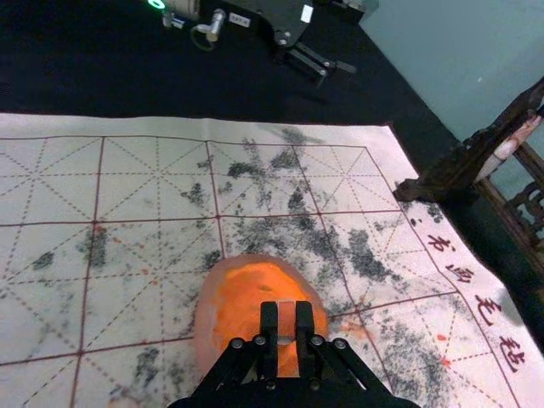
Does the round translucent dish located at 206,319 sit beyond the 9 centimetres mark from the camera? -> Yes
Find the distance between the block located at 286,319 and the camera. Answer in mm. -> I'd say 152 millimetres.
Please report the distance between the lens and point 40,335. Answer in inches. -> About 8.1 inches from the camera.
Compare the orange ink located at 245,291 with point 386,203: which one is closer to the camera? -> I'd say the orange ink located at 245,291.
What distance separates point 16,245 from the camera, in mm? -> Maybe 238 millimetres.
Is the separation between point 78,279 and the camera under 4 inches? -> No
